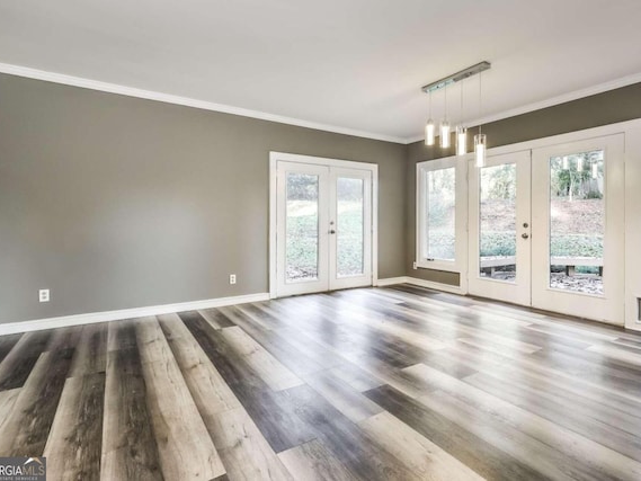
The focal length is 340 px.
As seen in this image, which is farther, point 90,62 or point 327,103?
point 327,103

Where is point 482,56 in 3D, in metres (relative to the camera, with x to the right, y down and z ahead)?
(1.50, -1.69, 3.09)

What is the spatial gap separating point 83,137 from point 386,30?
3371mm

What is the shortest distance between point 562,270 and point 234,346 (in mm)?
3961

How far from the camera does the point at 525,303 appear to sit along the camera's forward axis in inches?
176

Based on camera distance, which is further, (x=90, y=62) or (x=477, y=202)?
(x=477, y=202)

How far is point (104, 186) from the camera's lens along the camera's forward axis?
395 cm

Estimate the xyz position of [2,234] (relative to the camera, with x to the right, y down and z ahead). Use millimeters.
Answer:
(-3139, -56, 3521)

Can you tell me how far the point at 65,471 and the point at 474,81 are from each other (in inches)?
175

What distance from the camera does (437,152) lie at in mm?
5716

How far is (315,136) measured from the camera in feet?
17.7

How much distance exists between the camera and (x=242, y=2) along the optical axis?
242 cm

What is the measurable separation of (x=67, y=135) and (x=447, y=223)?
5.25 metres

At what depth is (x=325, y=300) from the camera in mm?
4951

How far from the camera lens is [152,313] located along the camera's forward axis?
4.19m

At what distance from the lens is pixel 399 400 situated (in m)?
2.12

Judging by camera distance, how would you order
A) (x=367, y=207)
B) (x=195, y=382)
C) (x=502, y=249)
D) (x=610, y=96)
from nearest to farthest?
1. (x=195, y=382)
2. (x=610, y=96)
3. (x=502, y=249)
4. (x=367, y=207)

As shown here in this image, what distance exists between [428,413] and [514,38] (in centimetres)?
298

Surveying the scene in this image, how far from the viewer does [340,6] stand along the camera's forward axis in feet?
7.95

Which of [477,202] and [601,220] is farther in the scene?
[477,202]

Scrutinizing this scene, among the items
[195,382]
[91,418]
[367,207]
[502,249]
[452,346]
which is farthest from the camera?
[367,207]

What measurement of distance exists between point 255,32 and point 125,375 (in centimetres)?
283

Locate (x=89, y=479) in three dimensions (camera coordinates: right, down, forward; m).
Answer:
(-0.99, 1.03, 1.51)
